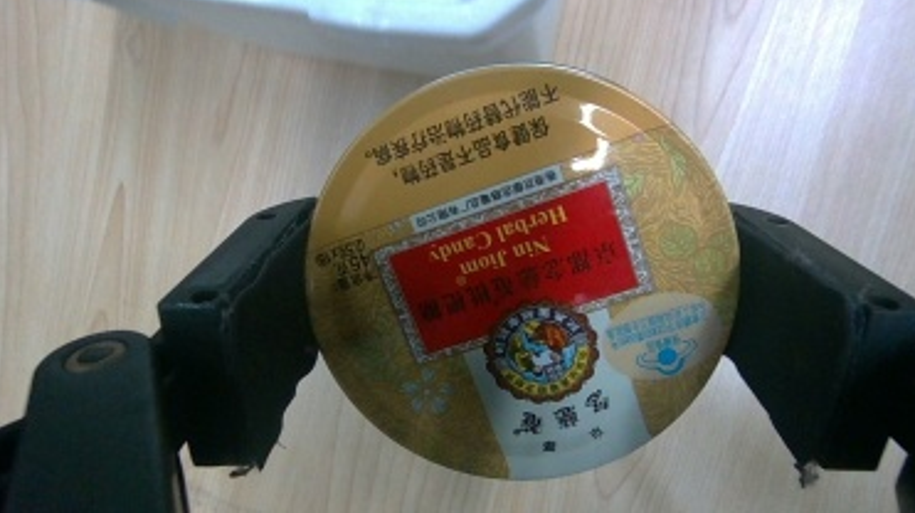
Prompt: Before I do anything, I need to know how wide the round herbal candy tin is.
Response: 66 millimeters

